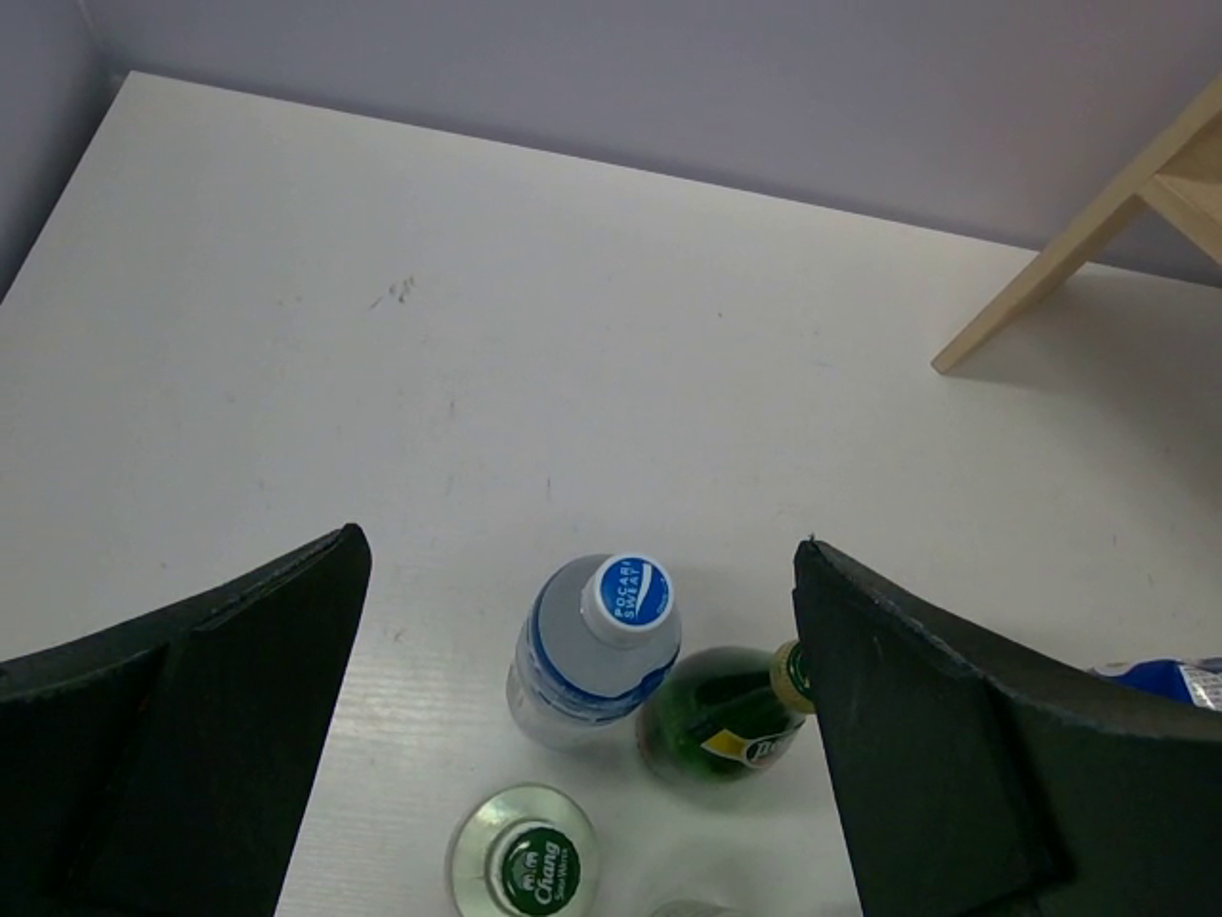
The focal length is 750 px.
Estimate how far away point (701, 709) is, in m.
0.35
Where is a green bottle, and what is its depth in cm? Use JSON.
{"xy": [732, 705], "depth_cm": 32.8}
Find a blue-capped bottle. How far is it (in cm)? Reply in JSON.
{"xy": [600, 631], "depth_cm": 26.2}
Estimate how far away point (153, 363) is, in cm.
48.4
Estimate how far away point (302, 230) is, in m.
0.55
